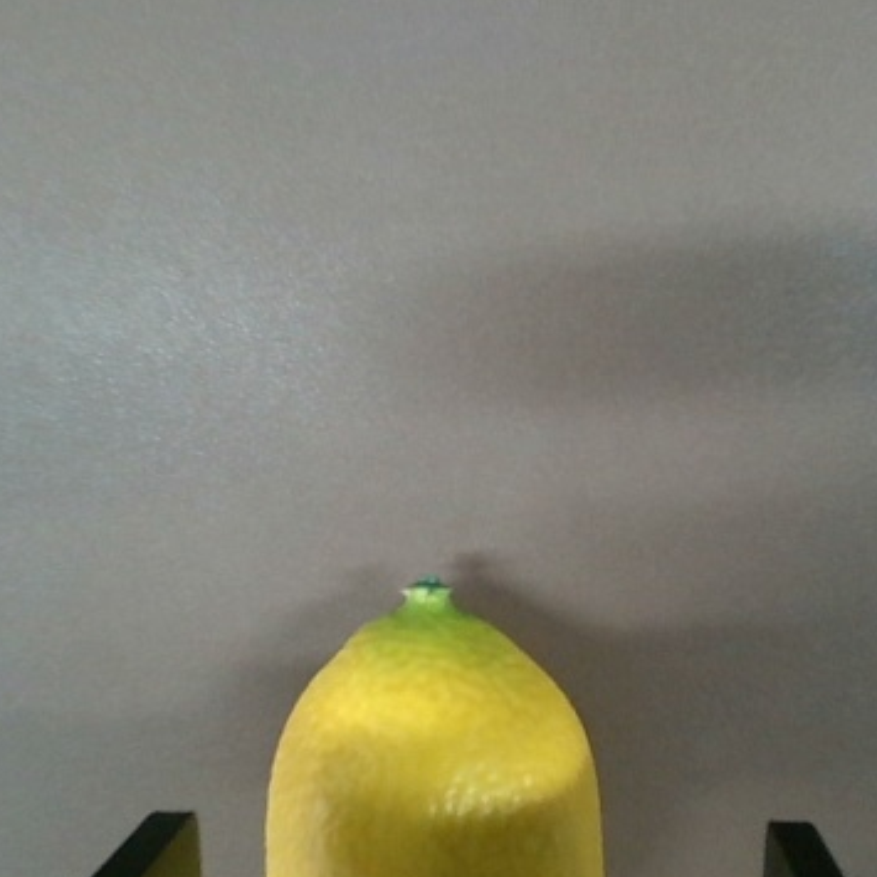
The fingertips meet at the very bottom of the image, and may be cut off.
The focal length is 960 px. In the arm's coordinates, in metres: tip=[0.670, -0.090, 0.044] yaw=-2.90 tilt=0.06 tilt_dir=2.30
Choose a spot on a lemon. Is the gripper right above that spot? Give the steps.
Lemon: at (433, 809)
Going straight down, the gripper lands at: (483, 866)
Gap right in the picture: about -0.008 m
Gap up in the picture: about 0.015 m
Picture right, in the arm's axes = (cos(yaw), sin(yaw)) = (cos(-2.90), sin(-2.90)) = (-0.971, -0.239)
Picture up, in the arm's axes = (-sin(yaw), cos(yaw)) = (0.239, -0.971)
Move = gap right * picture right + gap up * picture up = -0.008 * (-0.971, -0.239) + 0.015 * (0.239, -0.971) = (0.011, -0.013) m
Target = tip + move = (0.670, -0.090) + (0.011, -0.013) = (0.681, -0.103) m
Distance to move = sqrt(0.011^2 + (-0.013)^2) = 0.017 m
Lined up (within 0.02 m)? 0.017 < 0.02, so yes
